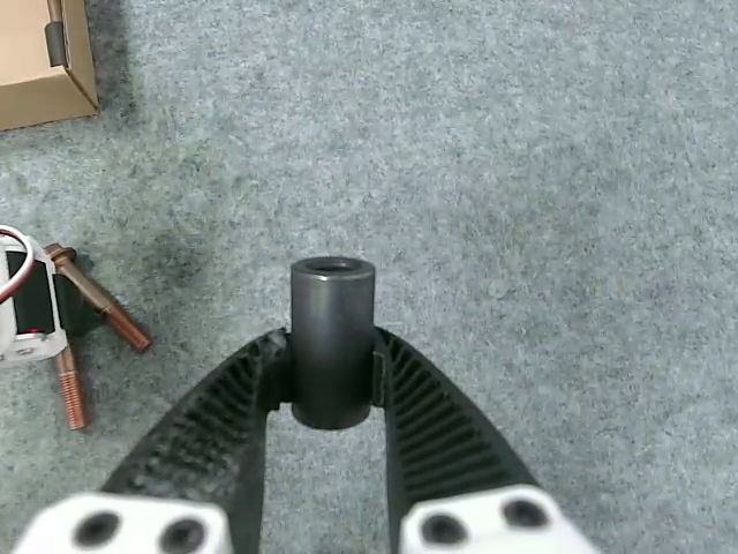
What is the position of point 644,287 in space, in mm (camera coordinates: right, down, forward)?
(164, 10, 307)

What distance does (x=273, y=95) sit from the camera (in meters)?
0.322

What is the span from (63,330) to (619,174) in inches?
12.47

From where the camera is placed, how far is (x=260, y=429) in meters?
0.101

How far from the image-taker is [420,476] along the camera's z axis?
3.45 inches

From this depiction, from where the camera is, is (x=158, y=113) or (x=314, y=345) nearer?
(x=314, y=345)

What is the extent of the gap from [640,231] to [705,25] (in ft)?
0.523

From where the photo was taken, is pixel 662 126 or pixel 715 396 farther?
pixel 662 126

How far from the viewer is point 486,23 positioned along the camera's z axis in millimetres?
342

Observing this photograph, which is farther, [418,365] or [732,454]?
[732,454]

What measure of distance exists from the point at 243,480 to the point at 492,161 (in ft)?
0.902

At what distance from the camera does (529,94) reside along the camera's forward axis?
33.2cm

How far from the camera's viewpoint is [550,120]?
32.9 cm

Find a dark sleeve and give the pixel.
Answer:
(332,313)

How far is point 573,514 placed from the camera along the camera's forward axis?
276 mm

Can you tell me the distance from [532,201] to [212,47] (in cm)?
21.8

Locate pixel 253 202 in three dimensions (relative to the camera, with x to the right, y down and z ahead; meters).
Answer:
(-0.064, -0.040, 0.305)

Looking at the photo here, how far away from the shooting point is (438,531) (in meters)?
0.076
